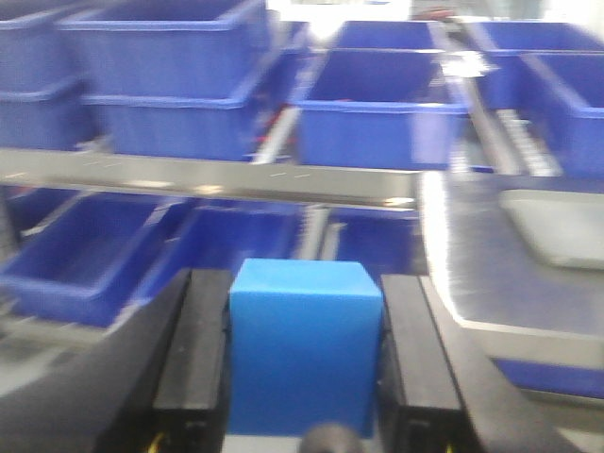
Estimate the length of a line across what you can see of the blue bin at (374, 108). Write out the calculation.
Actual span ≈ 32.3 cm
Edge pixels: (300, 107), (466, 111)
Apparent span = √((466 − 300)² + (111 − 107)²) = 166 px
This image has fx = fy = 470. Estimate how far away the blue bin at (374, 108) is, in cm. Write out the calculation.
Depth = focal length × actual span / apparent span = 470 × 32.3 / 166 = 91.5 cm
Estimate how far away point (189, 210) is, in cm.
160.8
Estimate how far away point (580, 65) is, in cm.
124.6
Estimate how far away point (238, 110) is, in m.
1.019
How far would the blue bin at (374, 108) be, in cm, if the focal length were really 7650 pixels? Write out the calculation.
Depth = focal length × actual span / apparent span = 7650 × 32.3 / 166 = 1488.5 cm
